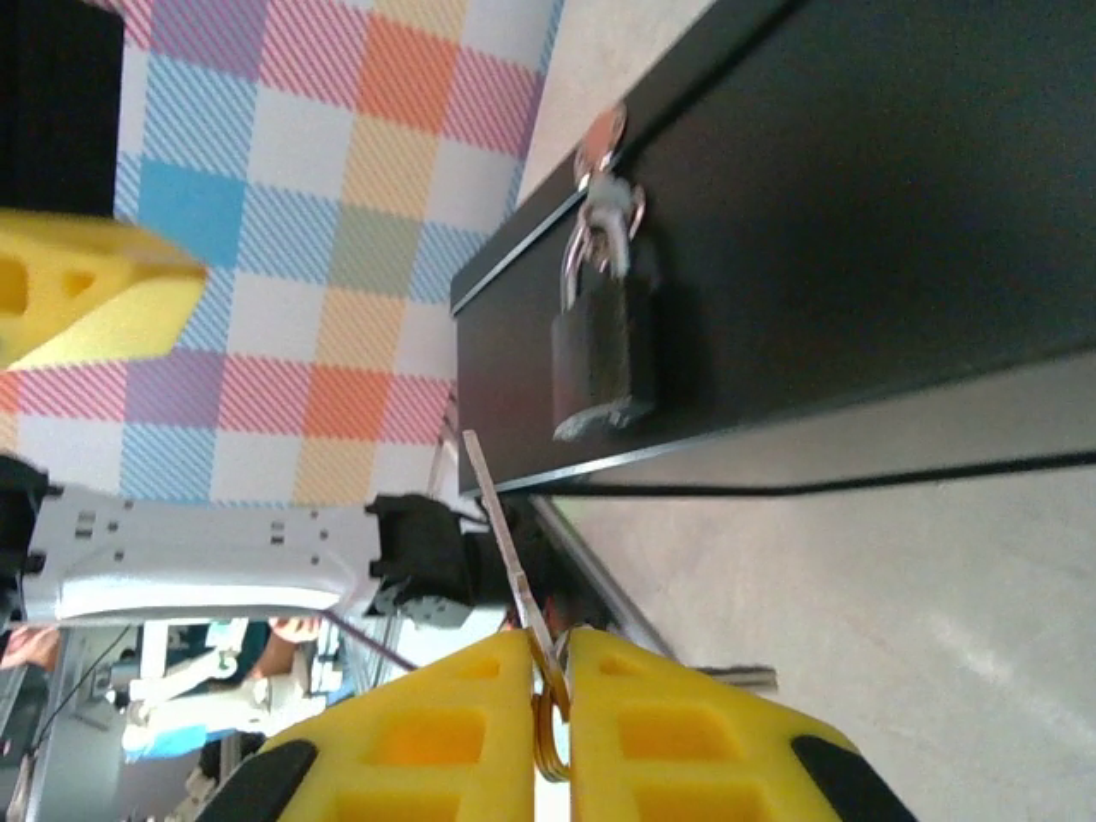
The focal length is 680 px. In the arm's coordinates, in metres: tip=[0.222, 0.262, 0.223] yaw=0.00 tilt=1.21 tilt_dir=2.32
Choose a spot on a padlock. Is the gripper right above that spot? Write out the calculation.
Padlock: at (600, 351)
Where the gripper would land: (768, 656)
Offset right in the picture ≈ -0.024 m
Offset up in the picture ≈ 0.060 m
Picture right, in the arm's axes = (cos(yaw), sin(yaw)) = (cos(0.00), sin(0.00)) = (1.000, 0.000)
Picture up, in the arm's axes = (-sin(yaw), cos(yaw)) = (0.000, 1.000)
Move = offset right × picture right + offset up × picture up = -0.024 × (1.000, 0.000) + 0.060 × (0.000, 1.000) = (-0.024, 0.060) m
Target = tip + move = (0.222, 0.262) + (-0.024, 0.060) = (0.198, 0.322) m
Length of the move = √((-0.024)² + 0.060²) = 0.065 m
Lined up (within 0.02 m)? 0.065 ≥ 0.02, so no
